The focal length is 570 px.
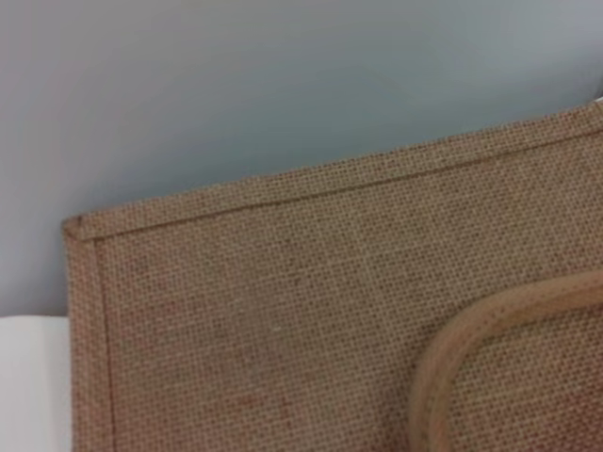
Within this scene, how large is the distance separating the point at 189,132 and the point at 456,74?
114 millimetres

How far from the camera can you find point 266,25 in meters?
0.201

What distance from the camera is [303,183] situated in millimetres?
229

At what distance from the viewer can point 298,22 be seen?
0.204 meters

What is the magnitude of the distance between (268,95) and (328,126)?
3.2 centimetres

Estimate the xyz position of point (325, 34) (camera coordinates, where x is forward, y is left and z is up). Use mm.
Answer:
(210, -11, 71)

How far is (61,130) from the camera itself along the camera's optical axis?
0.676 feet

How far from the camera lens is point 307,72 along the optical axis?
0.721ft

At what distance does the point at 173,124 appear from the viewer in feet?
0.716

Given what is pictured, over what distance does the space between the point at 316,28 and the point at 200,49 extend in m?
0.042

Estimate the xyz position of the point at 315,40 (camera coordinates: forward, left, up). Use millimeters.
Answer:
(211, -7, 69)

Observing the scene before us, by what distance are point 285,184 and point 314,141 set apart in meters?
0.028

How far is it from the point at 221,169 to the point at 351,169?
0.054 meters

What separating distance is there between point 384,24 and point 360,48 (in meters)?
0.012

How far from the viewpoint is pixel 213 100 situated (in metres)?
0.216

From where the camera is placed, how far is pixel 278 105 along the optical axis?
227 millimetres

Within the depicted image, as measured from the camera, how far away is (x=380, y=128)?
0.251 m

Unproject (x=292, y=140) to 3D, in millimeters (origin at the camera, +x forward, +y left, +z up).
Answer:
(241, 1, 37)
